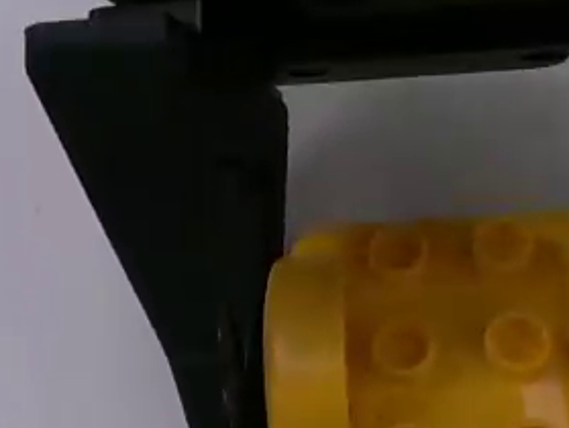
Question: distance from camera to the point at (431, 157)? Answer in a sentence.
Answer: The point at (431, 157) has a depth from the camera of 6.5 in.

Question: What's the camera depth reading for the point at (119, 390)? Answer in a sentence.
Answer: The estimated depth of the point at (119, 390) from the camera is 5.7 in.

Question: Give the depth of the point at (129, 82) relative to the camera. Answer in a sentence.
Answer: Seen from the camera, the point at (129, 82) lies at a depth of 3.7 in.

